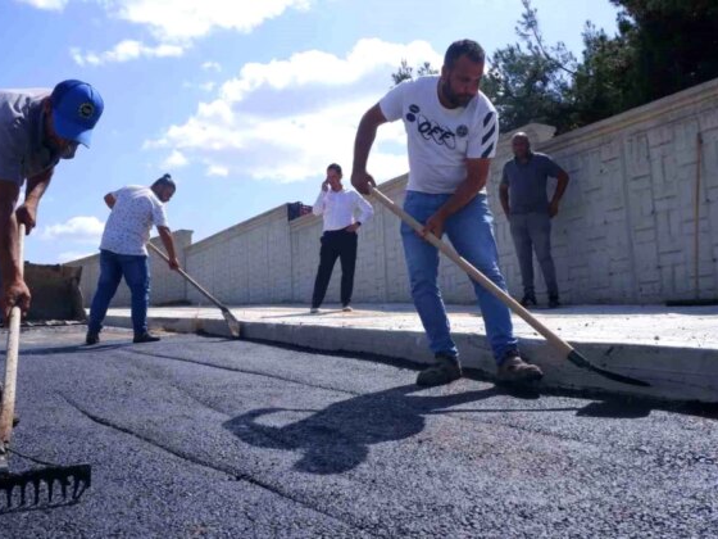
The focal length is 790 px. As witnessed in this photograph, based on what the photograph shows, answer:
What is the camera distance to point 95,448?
9.37 feet

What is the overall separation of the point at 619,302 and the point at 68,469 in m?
6.73

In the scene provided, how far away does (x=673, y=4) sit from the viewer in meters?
12.2

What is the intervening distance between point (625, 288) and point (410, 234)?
14.7 feet

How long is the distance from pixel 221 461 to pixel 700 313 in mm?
4456

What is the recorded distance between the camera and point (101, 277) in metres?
7.53

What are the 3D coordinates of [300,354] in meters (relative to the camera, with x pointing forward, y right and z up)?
(5.82, -0.43, -0.63)

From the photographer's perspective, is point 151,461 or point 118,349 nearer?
point 151,461

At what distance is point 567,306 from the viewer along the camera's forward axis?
8.31 meters

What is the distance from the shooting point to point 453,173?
4213 millimetres

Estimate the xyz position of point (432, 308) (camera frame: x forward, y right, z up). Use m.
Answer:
(4.19, 0.39, -0.21)

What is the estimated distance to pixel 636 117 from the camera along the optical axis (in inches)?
311

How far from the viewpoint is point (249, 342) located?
23.8 feet

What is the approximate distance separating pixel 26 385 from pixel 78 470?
2256mm

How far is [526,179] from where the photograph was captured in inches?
318

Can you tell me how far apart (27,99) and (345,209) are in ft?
20.0

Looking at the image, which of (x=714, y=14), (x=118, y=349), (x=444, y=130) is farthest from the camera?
(x=714, y=14)

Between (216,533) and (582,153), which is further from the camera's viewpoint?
(582,153)

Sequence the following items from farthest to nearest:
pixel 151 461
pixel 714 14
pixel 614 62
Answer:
1. pixel 614 62
2. pixel 714 14
3. pixel 151 461

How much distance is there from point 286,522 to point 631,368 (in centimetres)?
223

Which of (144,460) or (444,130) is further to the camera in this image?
(444,130)

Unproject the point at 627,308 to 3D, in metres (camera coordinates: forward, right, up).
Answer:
(7.30, 2.48, -0.36)

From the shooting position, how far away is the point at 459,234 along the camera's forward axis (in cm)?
426
